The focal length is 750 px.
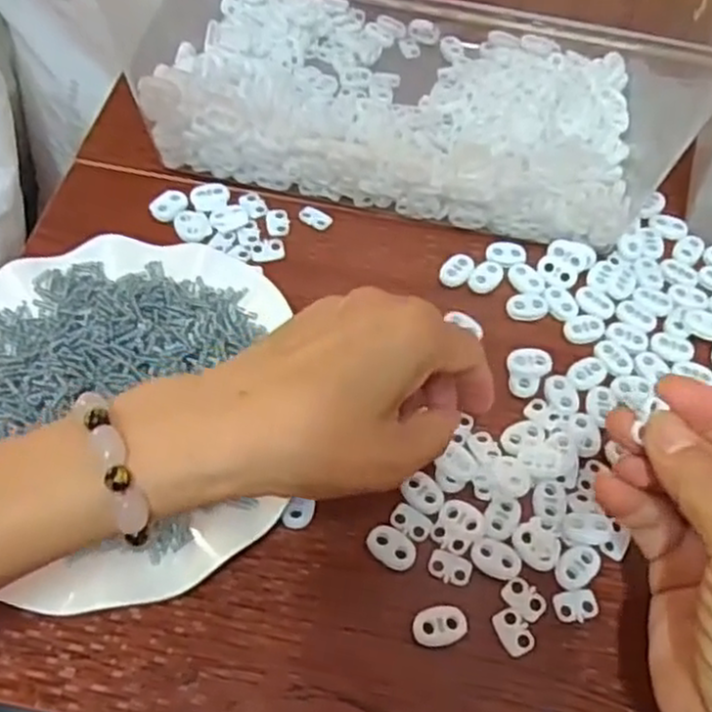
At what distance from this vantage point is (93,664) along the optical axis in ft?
0.984

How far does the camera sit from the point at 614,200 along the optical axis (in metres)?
0.417

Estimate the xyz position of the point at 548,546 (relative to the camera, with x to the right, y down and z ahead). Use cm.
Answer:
(8.6, 8.5, 33.4)

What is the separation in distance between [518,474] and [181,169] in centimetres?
26.1

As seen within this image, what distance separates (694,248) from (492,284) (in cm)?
12.5

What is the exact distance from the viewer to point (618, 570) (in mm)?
334

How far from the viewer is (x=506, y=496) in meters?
0.343

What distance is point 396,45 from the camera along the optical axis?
0.513 m

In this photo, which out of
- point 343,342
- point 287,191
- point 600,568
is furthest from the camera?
point 287,191

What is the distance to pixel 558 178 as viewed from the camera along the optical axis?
1.390 feet

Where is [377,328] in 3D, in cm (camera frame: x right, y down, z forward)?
(0.8, -1.0, 27.2)

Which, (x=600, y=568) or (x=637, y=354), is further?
(x=637, y=354)

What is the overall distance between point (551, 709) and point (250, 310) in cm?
22.6

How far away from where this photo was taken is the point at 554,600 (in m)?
0.326

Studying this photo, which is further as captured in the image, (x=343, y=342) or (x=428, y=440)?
(x=428, y=440)

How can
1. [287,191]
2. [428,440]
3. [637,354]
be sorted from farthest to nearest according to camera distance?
[287,191]
[637,354]
[428,440]

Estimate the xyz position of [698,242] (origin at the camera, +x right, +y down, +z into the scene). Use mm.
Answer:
(200, -66, 435)

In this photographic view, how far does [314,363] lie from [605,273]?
0.227 metres

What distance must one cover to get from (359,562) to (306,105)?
27.5 cm

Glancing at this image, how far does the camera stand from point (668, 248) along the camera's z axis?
43.2 centimetres

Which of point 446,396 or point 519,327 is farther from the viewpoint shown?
point 519,327

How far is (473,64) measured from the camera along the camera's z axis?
0.499 m

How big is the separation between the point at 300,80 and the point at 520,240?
0.179 meters
